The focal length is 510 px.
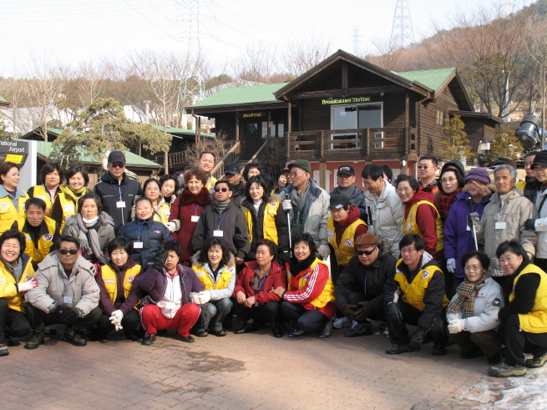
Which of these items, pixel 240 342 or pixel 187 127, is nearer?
pixel 240 342

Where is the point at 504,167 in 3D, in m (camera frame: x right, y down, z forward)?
(2.40, -0.39, 5.24)

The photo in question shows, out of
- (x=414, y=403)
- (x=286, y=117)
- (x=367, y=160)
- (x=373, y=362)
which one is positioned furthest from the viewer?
(x=286, y=117)

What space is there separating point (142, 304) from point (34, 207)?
1697 millimetres

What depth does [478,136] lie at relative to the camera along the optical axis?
26.0 meters

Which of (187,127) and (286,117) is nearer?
(286,117)

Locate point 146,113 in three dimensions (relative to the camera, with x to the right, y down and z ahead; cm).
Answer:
(-1270, -911, 5063)

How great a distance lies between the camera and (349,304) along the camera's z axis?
5.88m

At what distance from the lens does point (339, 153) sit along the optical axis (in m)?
21.4

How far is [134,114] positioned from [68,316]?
49.0 metres

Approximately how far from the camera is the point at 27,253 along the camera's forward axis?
5.96 meters

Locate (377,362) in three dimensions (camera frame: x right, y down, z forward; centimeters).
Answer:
(103, 156, 501)

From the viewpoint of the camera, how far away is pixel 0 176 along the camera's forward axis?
625cm

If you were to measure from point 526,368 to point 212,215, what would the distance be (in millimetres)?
3845

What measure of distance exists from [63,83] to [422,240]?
141 feet

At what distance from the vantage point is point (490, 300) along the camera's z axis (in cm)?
487

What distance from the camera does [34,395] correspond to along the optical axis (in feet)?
13.7

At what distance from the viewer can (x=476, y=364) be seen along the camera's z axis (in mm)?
4933

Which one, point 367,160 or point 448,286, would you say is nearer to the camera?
point 448,286

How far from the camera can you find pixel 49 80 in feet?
137

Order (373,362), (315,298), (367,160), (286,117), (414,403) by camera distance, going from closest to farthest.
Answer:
(414,403) < (373,362) < (315,298) < (367,160) < (286,117)

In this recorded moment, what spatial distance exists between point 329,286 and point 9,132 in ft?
138

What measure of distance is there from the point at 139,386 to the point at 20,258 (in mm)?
2296
